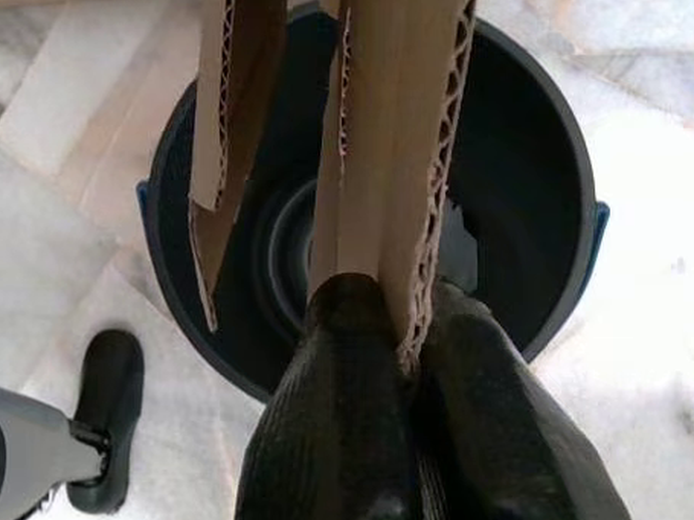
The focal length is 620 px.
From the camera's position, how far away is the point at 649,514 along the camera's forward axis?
0.640 metres

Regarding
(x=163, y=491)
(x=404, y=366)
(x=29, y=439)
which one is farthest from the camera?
(x=163, y=491)

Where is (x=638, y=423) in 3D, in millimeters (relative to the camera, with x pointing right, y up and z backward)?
(292, -164, -649)

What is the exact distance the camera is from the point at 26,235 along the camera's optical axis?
0.698 m

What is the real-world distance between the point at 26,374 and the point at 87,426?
15.1 cm

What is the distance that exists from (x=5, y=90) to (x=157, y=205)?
452mm

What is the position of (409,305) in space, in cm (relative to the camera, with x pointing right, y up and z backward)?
(0.7, -0.5, -7.2)

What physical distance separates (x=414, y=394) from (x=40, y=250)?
72.4 centimetres

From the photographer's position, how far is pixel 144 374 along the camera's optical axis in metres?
0.670

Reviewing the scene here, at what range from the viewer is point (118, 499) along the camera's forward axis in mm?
637

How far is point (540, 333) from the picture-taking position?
0.390m

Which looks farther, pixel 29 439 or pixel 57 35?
pixel 57 35

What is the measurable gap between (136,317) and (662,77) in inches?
24.81

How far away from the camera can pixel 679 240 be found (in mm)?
667

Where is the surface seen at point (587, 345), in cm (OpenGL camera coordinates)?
(24.7, -8.8, -65.9)

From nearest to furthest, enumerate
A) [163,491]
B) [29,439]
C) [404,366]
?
[404,366] < [29,439] < [163,491]

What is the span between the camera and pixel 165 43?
714mm

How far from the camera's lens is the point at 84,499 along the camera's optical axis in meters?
0.620

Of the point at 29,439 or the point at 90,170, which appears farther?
the point at 90,170

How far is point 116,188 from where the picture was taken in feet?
2.289

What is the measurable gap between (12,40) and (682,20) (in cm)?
77.6

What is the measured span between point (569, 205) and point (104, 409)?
0.495 metres

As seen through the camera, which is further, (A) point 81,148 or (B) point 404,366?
(A) point 81,148
